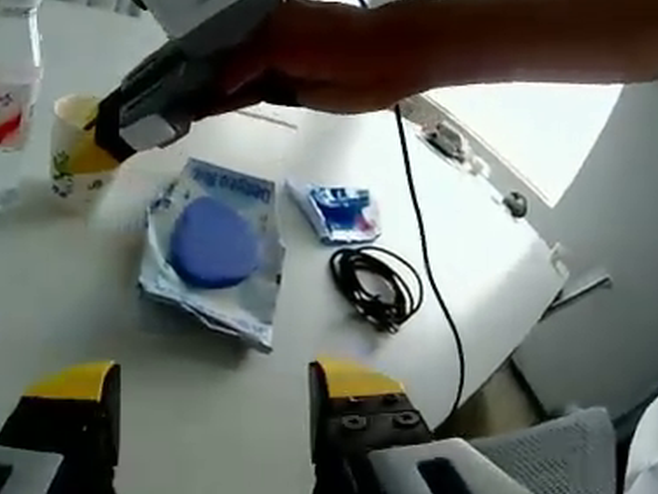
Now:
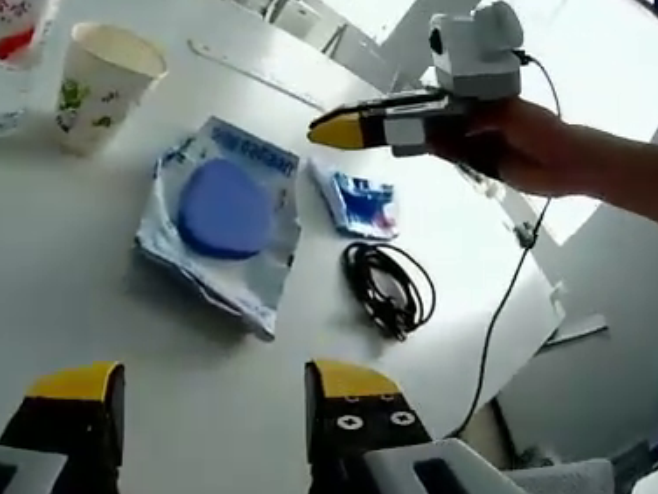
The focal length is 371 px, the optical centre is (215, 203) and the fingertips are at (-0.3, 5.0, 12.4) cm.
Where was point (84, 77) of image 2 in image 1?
[73, 148]
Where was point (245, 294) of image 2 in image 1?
[241, 315]
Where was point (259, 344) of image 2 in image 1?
[259, 357]
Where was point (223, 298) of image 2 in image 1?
[222, 322]
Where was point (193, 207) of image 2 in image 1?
[184, 246]
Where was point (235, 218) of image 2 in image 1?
[223, 248]
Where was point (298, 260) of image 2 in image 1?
[286, 276]
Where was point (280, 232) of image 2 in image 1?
[267, 253]
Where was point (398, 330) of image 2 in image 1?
[389, 323]
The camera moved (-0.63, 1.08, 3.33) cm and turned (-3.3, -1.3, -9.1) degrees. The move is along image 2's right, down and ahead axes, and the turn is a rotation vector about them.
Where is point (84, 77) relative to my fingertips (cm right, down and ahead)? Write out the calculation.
In image 1: (73, 148)
Lens distortion: too large to triangulate
Depth ≈ 21.2 cm
Right of the camera ≈ -8.2 cm
Down from the camera ≈ -7.9 cm
Offset = (right, down, depth) - fingertips = (-8.2, -7.9, 21.2) - (-0.3, 5.0, 12.4) = (-7.9, -12.9, 8.8) cm
Would the fingertips close on that exact spot? no
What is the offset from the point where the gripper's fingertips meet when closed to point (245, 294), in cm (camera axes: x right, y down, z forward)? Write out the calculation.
In image 1: (241, 315)
Lens distortion: too large to triangulate
Depth ≈ 23.5 cm
Right of the camera = (x - centre x) · depth / focal length = (245 - 215) · 23.5 / 371 = 1.9 cm
Down from the camera = (y - centre y) · depth / focal length = (294 - 203) · 23.5 / 371 = 5.8 cm
Offset = (right, down, depth) - fingertips = (1.9, 5.8, 23.5) - (-0.3, 5.0, 12.4) = (2.2, 0.8, 11.1) cm
Would the fingertips close on that exact spot? no
